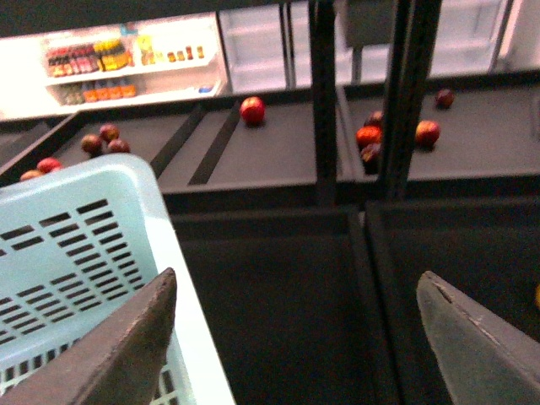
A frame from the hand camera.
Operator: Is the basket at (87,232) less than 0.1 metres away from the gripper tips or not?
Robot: no
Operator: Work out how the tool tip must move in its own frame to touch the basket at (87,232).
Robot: left by 0.169 metres; down by 0.096 metres; forward by 0.166 metres
